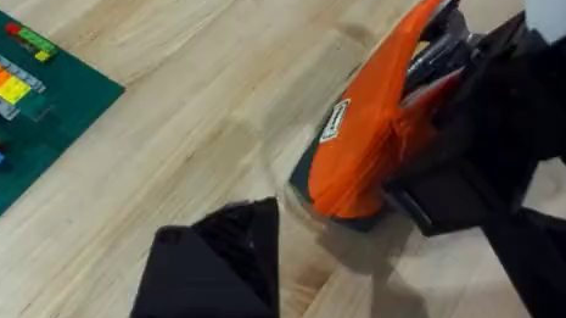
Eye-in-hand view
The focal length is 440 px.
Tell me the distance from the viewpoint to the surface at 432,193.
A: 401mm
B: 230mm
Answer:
B
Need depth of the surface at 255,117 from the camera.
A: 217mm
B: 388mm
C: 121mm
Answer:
B
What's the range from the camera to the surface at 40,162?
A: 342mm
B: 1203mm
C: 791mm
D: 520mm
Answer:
A
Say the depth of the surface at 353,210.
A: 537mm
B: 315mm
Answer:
B
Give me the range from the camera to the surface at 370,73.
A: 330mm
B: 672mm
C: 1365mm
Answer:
A
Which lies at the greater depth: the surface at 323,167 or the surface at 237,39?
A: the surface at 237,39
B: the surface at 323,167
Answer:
A
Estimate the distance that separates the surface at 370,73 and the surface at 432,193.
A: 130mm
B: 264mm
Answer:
A
